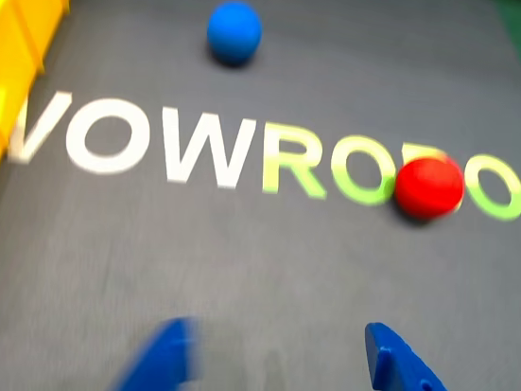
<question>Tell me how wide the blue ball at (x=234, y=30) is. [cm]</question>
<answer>3.2cm</answer>
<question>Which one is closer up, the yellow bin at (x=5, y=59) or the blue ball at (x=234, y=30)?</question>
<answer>the yellow bin</answer>
